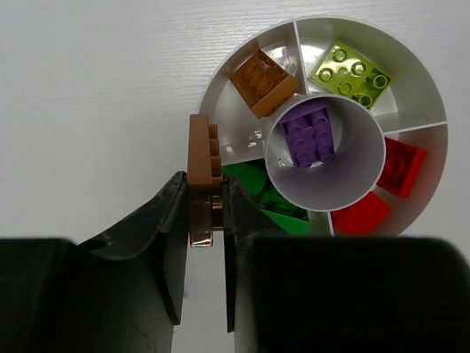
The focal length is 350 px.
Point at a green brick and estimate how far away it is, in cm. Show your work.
Location: (344, 71)
Edges: (322, 58), (380, 95)
Size in the image = √((380 - 322)² + (95 - 58)²) = 69 px
Physical size ≈ 4.8 cm
Depth = focal length × physical size / size in the image = 350 × 4.8 / 69 = 24.3 cm
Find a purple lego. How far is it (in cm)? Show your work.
Location: (307, 125)
Edges: (286, 141), (330, 126)
Size in the image = √((330 - 286)² + (141 - 126)²) = 46 px
Physical size ≈ 3.0 cm
Depth = focal length × physical size / size in the image = 350 × 3.0 / 46 = 22.8 cm
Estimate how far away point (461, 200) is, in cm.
29.2
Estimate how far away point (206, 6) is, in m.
0.291
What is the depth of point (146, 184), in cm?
32.2
